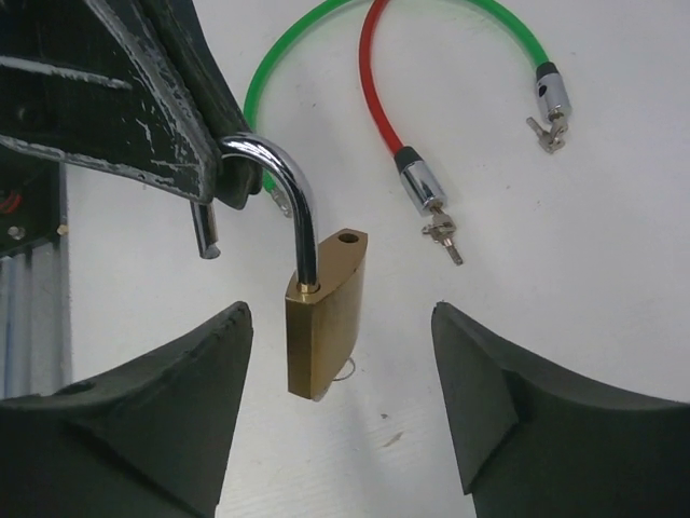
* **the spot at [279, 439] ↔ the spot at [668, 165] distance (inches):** 14.6
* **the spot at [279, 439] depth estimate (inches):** 11.7
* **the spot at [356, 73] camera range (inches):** 17.1
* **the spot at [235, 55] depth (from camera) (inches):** 18.9
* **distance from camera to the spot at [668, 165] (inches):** 13.2
